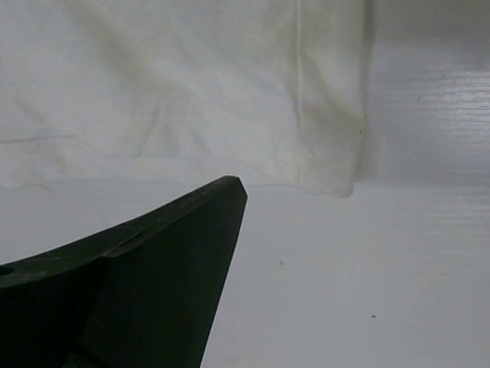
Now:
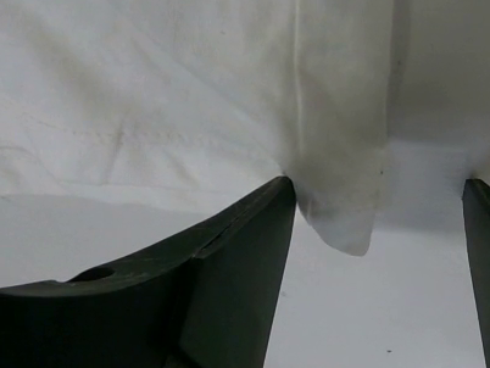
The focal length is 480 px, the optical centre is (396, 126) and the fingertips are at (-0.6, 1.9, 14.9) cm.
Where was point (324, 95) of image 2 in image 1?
[317, 70]
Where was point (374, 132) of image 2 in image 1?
[353, 100]
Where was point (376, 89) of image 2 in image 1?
[353, 66]
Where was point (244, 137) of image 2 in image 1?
[253, 109]
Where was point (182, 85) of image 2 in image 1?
[210, 69]
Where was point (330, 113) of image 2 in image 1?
[321, 85]
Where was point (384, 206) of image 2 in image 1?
[364, 159]
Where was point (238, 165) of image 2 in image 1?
[246, 135]
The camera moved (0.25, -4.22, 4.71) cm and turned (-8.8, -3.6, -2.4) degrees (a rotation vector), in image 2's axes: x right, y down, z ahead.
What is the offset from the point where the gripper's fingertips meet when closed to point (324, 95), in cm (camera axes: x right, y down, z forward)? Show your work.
Same point in image 1: (317, 70)
Lens distortion: small
Corrected for the turn = (317, 70) rotated by (8.8, 3.6, 2.4) degrees = (350, -9)
Shift in y = -9 - 95 = -104 px
Pixels from centre = -9 - 126 = -135 px
Depth = (focal length * move down - pixels from centre * move ahead) / shift = (480 * (-4.22) - (-135) * 4.71) / (-104) = (-2025.6 - (-635.85)) / (-104) = -1389.75 / (-104) = 13.4 cm
Right of the camera = (x - centre x) * depth / focal length = (324 - 396) * 13.4 / 480 = -2.0 cm
Down from the camera = (y - centre y) * depth / focal length = (95 - 126) * 13.4 / 480 = -0.9 cm
Offset = (right, down, depth) - fingertips = (-2.0, -0.9, 13.4) - (-0.6, 1.9, 14.9) = (-1.4, -2.8, -1.5) cm
If I closed now, would that point be between the fingertips? no
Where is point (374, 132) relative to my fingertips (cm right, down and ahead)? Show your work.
Same point in image 1: (353, 100)
Lens distortion: small
Corrected for the turn = (353, 100) rotated by (8.8, 3.6, 2.4) degrees = (385, 24)
Shift in y = 24 - 132 = -108 px
Pixels from centre = 24 - 126 = -102 px
Depth = (focal length * move down - pixels from centre * move ahead) / shift = (480 * (-4.22) - (-102) * 4.71) / (-108) = (-2025.6 - (-480.42)) / (-108) = -1545.18 / (-108) = 14.3 cm
Right of the camera = (x - centre x) * depth / focal length = (374 - 396) * 14.3 / 480 = -0.7 cm
Down from the camera = (y - centre y) * depth / focal length = (132 - 126) * 14.3 / 480 = 0.2 cm
Offset = (right, down, depth) - fingertips = (-0.7, 0.2, 14.3) - (-0.6, 1.9, 14.9) = (-0.1, -1.7, -0.6) cm
If I closed now, would that point be between the fingertips? maybe
